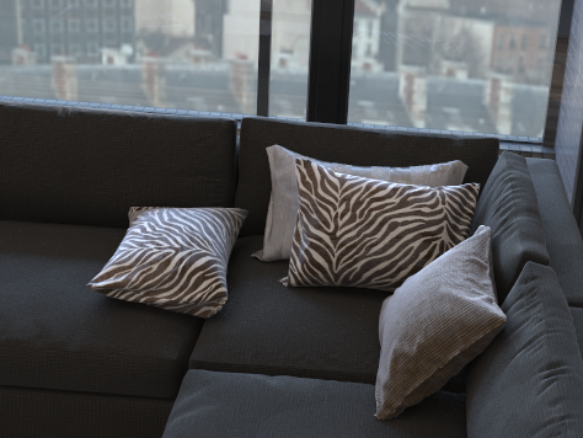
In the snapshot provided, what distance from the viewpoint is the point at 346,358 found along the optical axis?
8.86 feet

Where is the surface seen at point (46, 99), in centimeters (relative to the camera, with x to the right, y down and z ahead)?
(-85, -42, 387)

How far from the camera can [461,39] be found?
3.61 m

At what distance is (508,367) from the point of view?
2.22 m

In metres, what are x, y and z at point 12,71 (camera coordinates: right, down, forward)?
(-0.96, -0.51, 3.84)

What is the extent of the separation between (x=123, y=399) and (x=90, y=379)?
97 mm

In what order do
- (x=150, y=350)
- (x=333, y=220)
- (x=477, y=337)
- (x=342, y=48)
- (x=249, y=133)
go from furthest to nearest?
(x=342, y=48)
(x=249, y=133)
(x=333, y=220)
(x=150, y=350)
(x=477, y=337)

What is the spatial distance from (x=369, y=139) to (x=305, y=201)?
37cm

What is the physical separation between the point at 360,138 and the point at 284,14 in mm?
659

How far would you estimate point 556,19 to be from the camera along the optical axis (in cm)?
355

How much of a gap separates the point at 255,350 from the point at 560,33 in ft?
5.26

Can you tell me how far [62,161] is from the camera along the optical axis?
10.8 feet

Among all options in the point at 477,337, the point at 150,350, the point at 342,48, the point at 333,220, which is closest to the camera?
the point at 477,337

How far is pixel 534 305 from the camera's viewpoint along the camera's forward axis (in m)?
2.32

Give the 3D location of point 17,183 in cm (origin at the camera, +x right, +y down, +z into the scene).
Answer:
(-80, -11, 330)

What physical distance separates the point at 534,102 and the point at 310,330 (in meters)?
1.37

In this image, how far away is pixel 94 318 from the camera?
9.21 ft

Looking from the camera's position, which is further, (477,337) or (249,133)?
(249,133)

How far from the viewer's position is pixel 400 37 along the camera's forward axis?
11.9 feet

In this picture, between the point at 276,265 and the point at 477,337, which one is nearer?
the point at 477,337

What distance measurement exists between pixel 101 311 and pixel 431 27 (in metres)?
1.50

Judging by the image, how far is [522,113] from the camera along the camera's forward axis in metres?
3.69

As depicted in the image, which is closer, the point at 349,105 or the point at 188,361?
the point at 188,361
